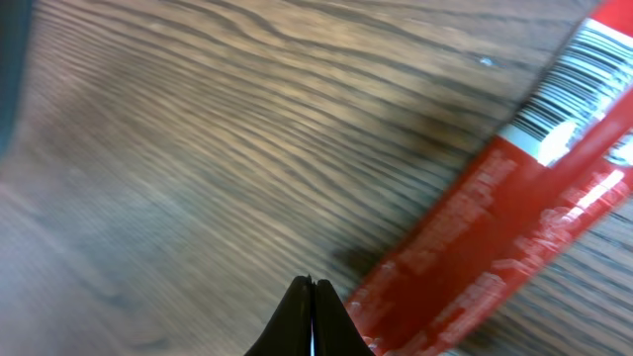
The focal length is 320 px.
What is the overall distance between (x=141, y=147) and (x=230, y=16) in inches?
3.08

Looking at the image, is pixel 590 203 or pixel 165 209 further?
pixel 165 209

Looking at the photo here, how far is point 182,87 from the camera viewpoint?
0.479 ft

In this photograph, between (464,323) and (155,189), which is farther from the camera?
(155,189)

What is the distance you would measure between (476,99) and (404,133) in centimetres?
2.2

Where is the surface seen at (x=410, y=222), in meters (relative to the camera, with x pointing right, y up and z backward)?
(0.030, -0.014, -0.100)

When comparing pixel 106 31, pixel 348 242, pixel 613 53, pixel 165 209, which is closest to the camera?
pixel 613 53

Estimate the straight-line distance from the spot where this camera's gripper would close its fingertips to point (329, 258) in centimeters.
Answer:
2.0

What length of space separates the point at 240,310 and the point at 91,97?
0.481ft

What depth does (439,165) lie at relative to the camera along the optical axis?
0.316 ft

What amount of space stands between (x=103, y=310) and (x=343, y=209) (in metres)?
0.16

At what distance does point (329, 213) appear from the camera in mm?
113

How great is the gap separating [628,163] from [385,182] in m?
0.06

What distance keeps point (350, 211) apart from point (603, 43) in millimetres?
77

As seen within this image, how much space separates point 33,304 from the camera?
0.704 feet

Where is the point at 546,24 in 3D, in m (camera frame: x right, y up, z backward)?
(0.061, 0.040, -0.084)

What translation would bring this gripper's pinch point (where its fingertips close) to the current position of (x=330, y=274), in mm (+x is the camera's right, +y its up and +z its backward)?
(6, 0, -18)

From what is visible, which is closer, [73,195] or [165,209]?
[165,209]

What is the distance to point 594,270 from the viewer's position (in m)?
0.08

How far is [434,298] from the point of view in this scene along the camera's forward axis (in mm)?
88

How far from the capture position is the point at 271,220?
0.12m

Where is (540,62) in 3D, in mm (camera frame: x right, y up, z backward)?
(60, 30, -84)

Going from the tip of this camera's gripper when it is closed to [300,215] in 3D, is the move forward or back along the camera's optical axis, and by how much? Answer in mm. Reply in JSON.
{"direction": "forward", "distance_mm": 23}

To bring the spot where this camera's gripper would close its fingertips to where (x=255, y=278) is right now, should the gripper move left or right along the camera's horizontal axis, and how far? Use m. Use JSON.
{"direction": "left", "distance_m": 0.023}

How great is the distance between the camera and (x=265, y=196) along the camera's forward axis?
0.12 m

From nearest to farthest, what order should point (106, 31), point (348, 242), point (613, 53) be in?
point (613, 53), point (348, 242), point (106, 31)

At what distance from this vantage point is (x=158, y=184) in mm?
154
